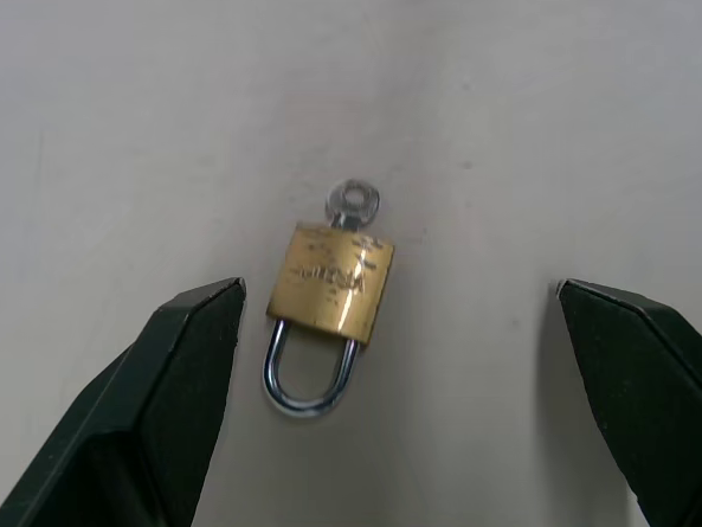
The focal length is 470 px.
Operator: Estimate depth: point column 327, row 387.
Robot: 10 centimetres.
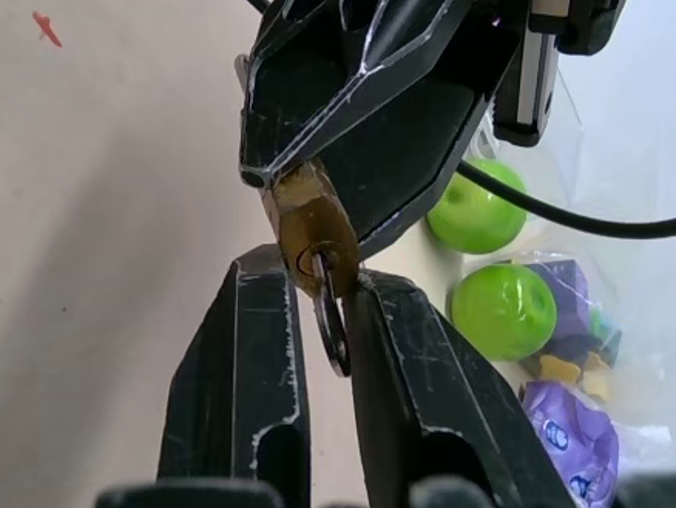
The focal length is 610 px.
Operator: Estimate depth: point column 497, row 317.
Robot: 46 centimetres.
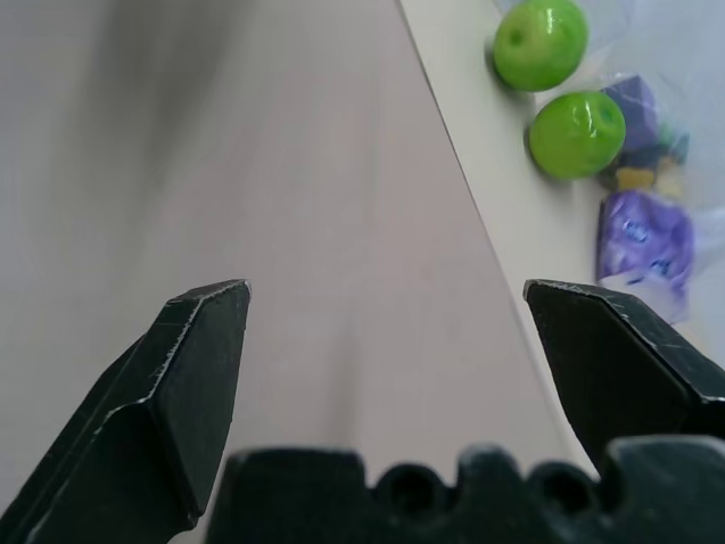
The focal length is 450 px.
Operator: Estimate depth: point column 378, row 197.
Robot: 26 centimetres.
